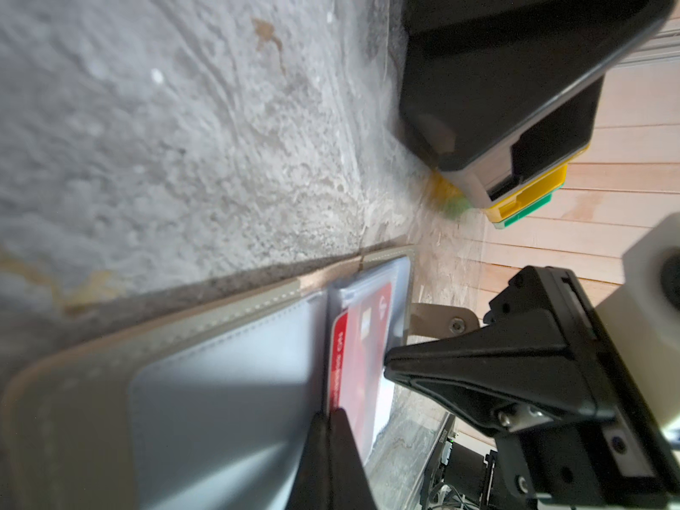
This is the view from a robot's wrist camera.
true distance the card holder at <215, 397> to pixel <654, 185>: 89.4 cm
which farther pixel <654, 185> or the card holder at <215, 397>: pixel <654, 185>
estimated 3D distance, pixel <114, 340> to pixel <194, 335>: 1.4 cm
